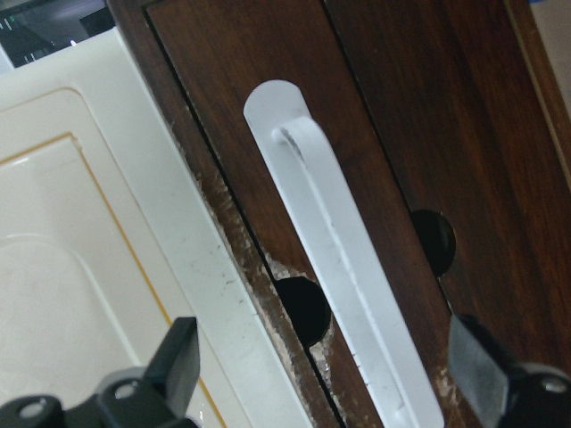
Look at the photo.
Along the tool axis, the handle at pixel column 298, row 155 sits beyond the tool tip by 0.9 in.
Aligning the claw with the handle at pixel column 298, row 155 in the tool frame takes 0.4 in to the left and 2.3 in up.
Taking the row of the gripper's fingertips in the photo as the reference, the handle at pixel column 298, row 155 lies above it.
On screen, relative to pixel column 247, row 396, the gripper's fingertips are higher.
